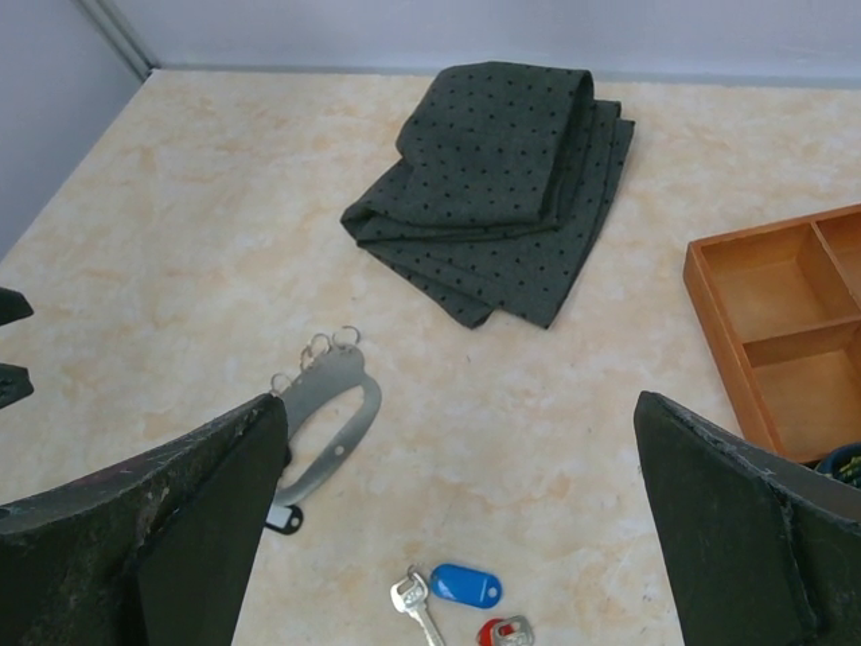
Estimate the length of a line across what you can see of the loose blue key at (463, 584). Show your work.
Physical size ≈ 4.9 cm
Edge pixels: (431, 576), (502, 595)
Size in pixels = √((502 − 431)² + (595 − 576)²) = 73 px
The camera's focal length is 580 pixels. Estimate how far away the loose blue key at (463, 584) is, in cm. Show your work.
Depth = focal length × physical size ÷ size in pixels = 580 × 4.9 ÷ 73 = 38.9 cm
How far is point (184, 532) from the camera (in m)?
0.095
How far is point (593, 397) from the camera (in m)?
0.437
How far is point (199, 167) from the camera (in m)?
0.671
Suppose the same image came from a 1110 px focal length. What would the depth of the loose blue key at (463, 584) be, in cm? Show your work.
Depth = focal length × physical size ÷ size in pixels = 1110 × 4.9 ÷ 73 = 74.5 cm
